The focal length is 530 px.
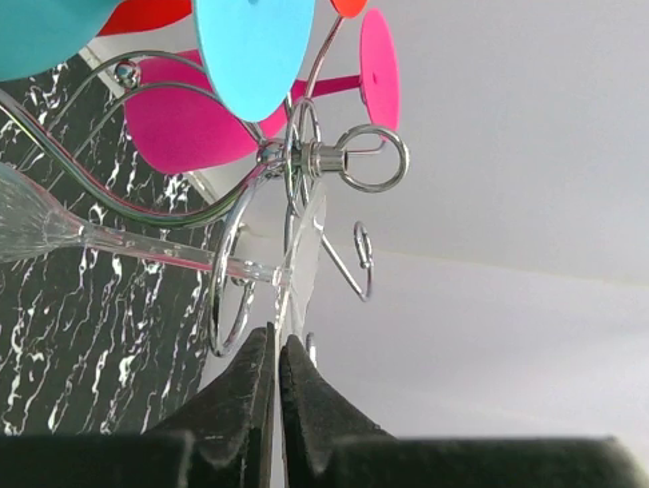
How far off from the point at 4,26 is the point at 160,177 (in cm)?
54.9

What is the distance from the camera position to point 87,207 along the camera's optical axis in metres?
0.565

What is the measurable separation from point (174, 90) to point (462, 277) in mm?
705

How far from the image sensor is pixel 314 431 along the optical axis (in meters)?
0.078

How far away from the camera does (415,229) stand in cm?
86.9

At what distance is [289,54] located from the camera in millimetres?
179

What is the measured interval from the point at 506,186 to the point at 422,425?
39.0 cm

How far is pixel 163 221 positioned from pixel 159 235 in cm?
46.1

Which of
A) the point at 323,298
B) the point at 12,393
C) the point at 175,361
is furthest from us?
the point at 323,298

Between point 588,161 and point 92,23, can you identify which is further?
point 588,161

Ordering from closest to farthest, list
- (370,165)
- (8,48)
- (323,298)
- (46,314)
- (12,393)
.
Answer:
(8,48), (12,393), (46,314), (370,165), (323,298)

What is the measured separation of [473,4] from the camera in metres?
0.461

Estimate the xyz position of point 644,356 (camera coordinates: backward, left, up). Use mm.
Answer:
(-816, -482, -170)

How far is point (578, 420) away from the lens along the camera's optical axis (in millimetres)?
787

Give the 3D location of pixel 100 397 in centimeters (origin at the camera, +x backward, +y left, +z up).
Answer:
(-61.3, 27.5, -18.8)

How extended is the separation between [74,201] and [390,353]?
56.6 centimetres

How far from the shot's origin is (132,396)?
679mm

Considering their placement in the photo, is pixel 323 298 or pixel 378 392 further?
pixel 323 298

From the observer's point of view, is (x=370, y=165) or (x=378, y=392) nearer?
(x=370, y=165)

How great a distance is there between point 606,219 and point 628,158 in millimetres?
140

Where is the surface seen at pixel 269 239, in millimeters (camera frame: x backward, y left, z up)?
(-1036, 111, 7)

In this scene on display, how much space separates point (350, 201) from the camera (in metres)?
0.835

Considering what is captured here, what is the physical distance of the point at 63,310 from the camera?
1.765 ft
